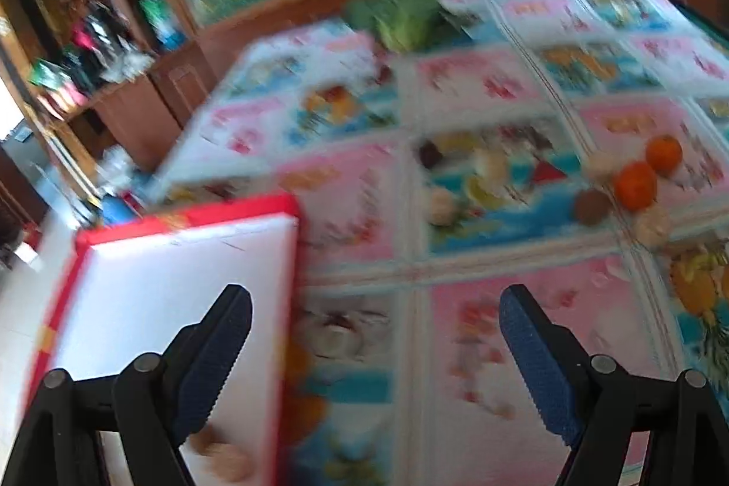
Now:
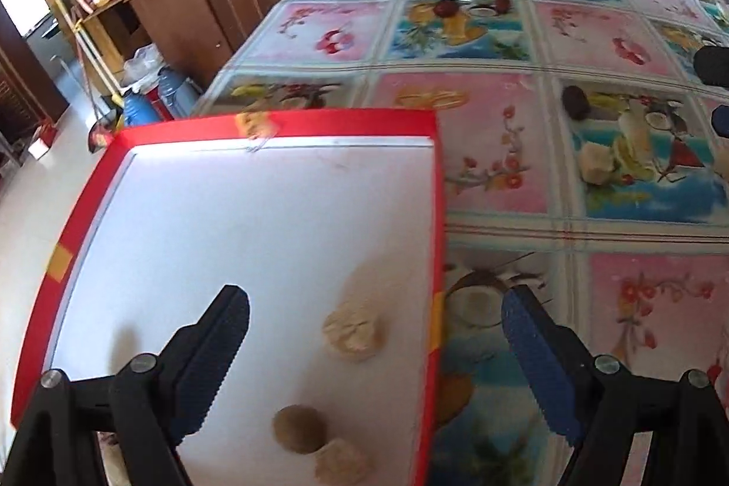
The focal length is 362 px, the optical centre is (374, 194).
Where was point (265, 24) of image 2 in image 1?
[192, 133]
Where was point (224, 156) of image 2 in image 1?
[158, 248]
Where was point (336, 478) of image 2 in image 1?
[222, 472]
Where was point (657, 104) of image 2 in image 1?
[520, 132]
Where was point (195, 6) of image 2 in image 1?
[153, 107]
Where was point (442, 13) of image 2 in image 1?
[331, 98]
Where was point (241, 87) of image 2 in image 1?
[174, 192]
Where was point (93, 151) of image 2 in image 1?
[77, 252]
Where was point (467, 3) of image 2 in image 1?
[354, 82]
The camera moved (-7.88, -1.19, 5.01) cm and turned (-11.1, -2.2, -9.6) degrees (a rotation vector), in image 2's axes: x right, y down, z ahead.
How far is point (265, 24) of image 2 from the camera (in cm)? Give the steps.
Match in image 1: (192, 133)
Lens distortion: too large to triangulate
Estimated depth ≈ 37.1 cm
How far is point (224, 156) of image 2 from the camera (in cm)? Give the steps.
Match in image 1: (158, 248)
Lens distortion: too large to triangulate
Estimated depth ≈ 24.4 cm
